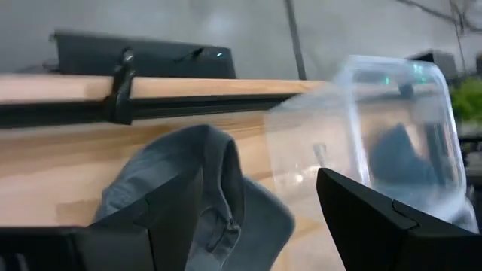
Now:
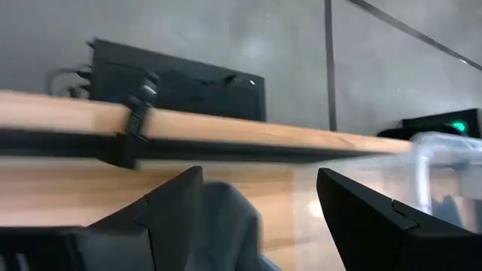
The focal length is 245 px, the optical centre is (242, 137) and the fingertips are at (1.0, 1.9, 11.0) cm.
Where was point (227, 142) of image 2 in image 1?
[203, 96]
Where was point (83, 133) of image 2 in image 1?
[79, 102]
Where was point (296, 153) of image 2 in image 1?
[263, 98]
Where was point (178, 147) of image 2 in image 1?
[161, 105]
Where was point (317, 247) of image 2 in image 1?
[291, 176]
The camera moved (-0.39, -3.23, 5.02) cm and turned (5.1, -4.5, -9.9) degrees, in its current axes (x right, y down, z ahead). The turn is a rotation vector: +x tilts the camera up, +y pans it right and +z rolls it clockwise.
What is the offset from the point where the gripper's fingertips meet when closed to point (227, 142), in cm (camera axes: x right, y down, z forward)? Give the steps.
Match in image 1: (203, 96)
Lens distortion: small
Corrected for the turn = (203, 96) rotated by (-5.1, 4.5, 9.9) degrees = (228, 114)
Disparity in y = 114 - 142 = -28 px
Pixels from centre = 114 - 137 = -23 px
Depth = (focal length · move down - pixels from centre · move ahead) / disparity = (245 · (-3.23) - (-23) · 5.02) / (-28) = (-791.35 - (-115.46)) / (-28) = -675.89 / (-28) = 24.1 cm
Right of the camera = (x - centre x) · depth / focal length = (227 - 242) · 24.1 / 245 = -1.5 cm
Down from the camera = (y - centre y) · depth / focal length = (142 - 137) · 24.1 / 245 = 0.5 cm
Offset = (right, down, depth) - fingertips = (-1.5, 0.5, 24.1) - (1.0, 1.9, 11.0) = (-2.5, -1.4, 13.1) cm
Between the fingers? no
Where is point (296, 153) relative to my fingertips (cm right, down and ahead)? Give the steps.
Match in image 1: (263, 98)
Lens distortion: small
Corrected for the turn = (263, 98) rotated by (-5.1, 4.5, 9.9) degrees = (287, 126)
Disparity in y = 126 - 153 = -27 px
Pixels from centre = 126 - 137 = -11 px
Depth = (focal length · move down - pixels from centre · move ahead) / disparity = (245 · (-3.23) - (-11) · 5.02) / (-27) = (-791.35 - (-55.22)) / (-27) = -736.13 / (-27) = 27.3 cm
Right of the camera = (x - centre x) · depth / focal length = (296 - 242) · 27.3 / 245 = 6.0 cm
Down from the camera = (y - centre y) · depth / focal length = (153 - 137) · 27.3 / 245 = 1.8 cm
Offset = (right, down, depth) - fingertips = (6.0, 1.8, 27.3) - (1.0, 1.9, 11.0) = (5.0, -0.1, 16.3) cm
Between the fingers? no
